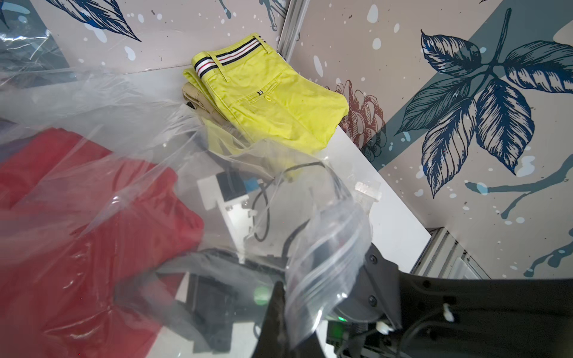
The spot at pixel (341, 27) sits 55.4 centimetres from the camera.
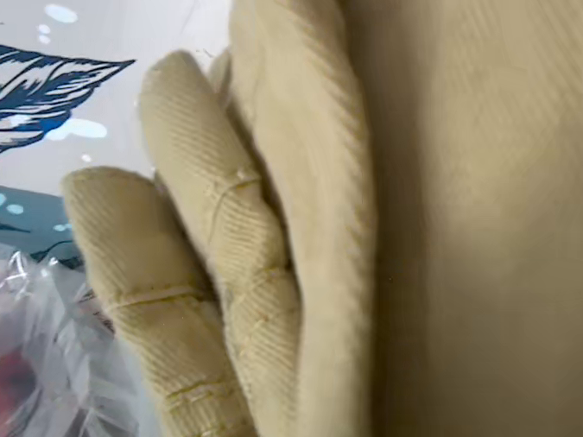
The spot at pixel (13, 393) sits 53.0 centimetres from the camera.
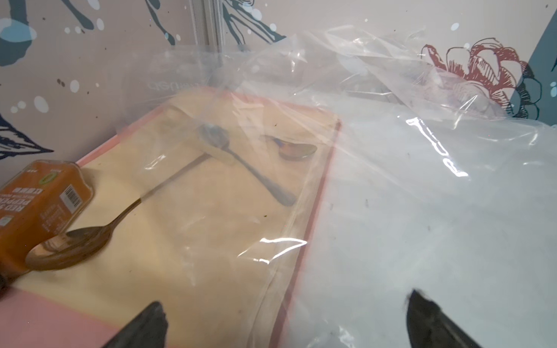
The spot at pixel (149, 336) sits 8.5 centimetres from the camera.
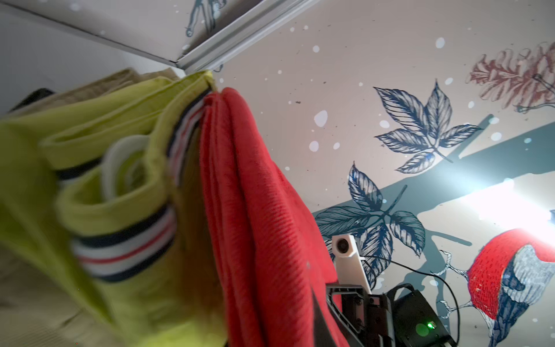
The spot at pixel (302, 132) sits 45.9 centimetres from the camera.
